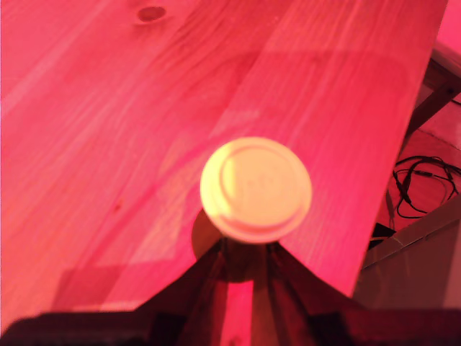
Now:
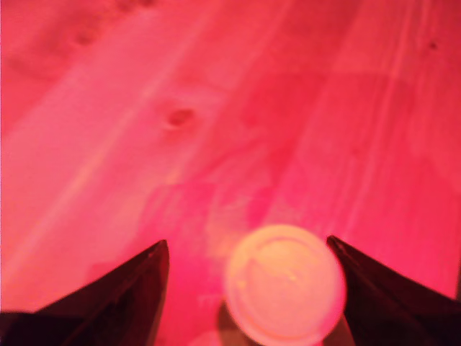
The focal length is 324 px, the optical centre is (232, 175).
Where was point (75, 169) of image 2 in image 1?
[44, 52]
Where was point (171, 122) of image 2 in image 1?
[141, 17]
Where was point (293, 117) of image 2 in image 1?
[262, 25]
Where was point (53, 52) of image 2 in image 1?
out of view
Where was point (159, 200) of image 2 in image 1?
[126, 86]
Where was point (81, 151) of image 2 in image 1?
[50, 35]
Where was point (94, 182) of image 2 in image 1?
[63, 64]
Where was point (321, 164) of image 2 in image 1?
[283, 69]
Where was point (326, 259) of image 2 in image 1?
moved
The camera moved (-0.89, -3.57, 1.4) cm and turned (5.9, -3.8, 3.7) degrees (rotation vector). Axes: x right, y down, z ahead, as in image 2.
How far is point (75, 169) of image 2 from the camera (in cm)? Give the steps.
Same point in image 1: (44, 52)
Lens distortion: small
With the camera's turn undone = (44, 52) rotated by (-5.9, 3.8, -3.7) degrees = (71, 103)
Shift in y = 103 − 169 = -66 px
Pixels from centre = 103 − 175 = -72 px
Depth = (focal length × move down − pixels from centre × move ahead) / shift = (324 × (-3.57) − (-72) × 1.4) / (-66) = (-1156.68 − (-100.8)) / (-66) = -1055.88 / (-66) = 16.0 cm
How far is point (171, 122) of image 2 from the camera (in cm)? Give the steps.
Same point in image 1: (141, 17)
Lens distortion: small
With the camera's turn undone = (141, 17) rotated by (-5.9, 3.8, -3.7) degrees = (159, 64)
Shift in y = 64 − 122 = -58 px
Pixels from centre = 64 − 175 = -111 px
Depth = (focal length × move down − pixels from centre × move ahead) / shift = (324 × (-3.57) − (-111) × 1.4) / (-58) = (-1156.68 − (-155.4)) / (-58) = -1001.28 / (-58) = 17.3 cm
